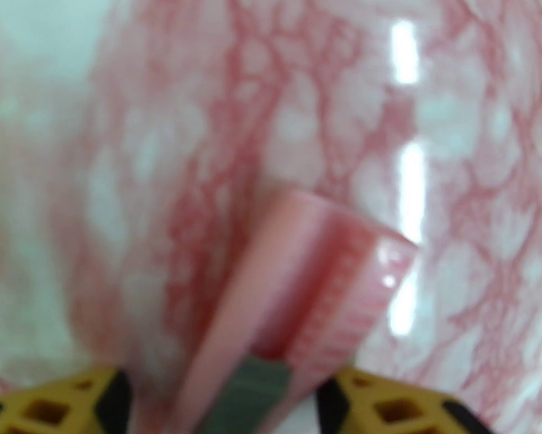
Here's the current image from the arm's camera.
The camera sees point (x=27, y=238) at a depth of 2.8 in.
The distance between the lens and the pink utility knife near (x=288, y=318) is 3.0 in.
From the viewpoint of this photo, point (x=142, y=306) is 3.2 in away.
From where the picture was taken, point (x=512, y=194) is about 3.4 in away.
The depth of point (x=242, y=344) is 3.0 in.
